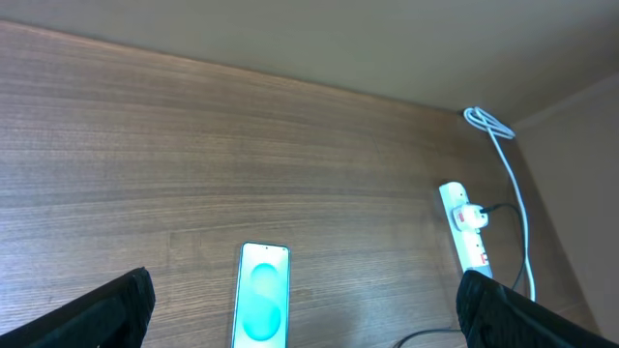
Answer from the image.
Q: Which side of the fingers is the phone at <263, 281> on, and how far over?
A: Left by 0.061 m.
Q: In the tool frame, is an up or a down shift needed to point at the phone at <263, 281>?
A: Down.
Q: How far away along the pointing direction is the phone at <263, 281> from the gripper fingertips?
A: About 0.238 m.
